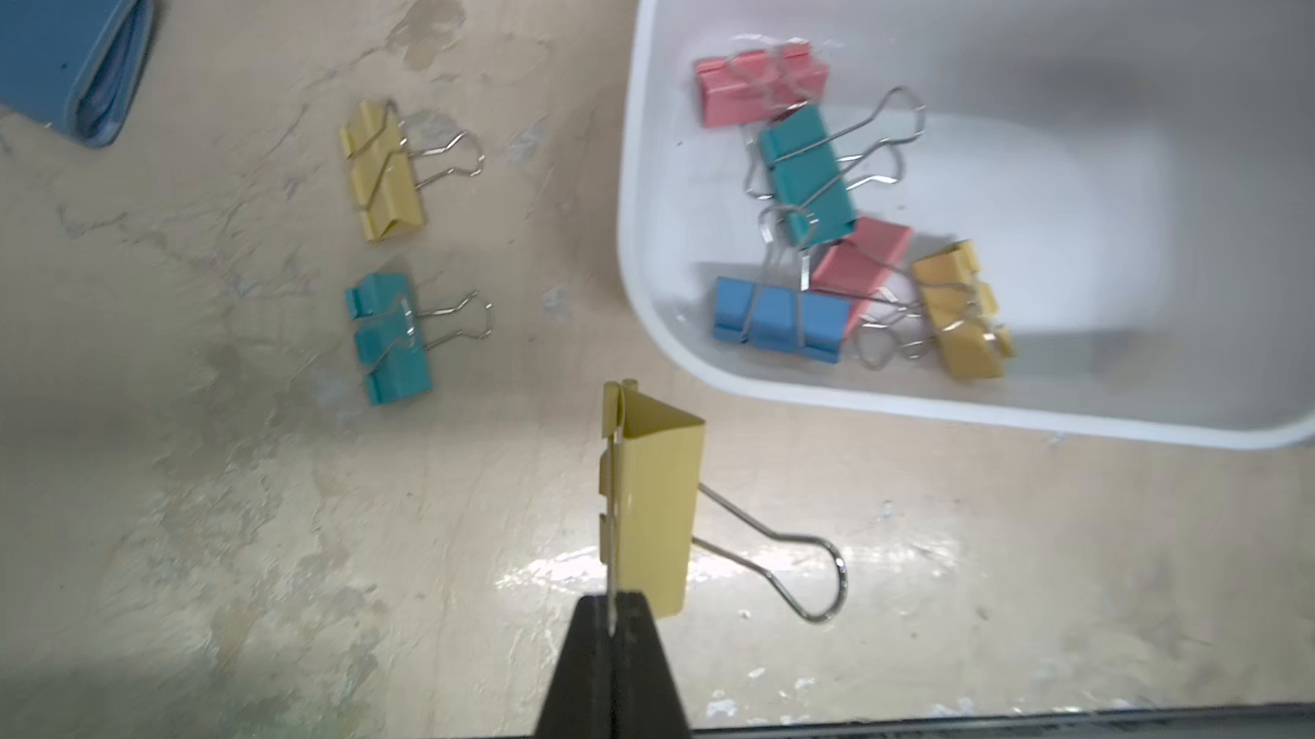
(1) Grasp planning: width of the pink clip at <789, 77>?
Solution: 2.9cm
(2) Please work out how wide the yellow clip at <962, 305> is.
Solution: 2.9cm
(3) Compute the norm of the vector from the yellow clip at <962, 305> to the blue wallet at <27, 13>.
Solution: 40.4cm
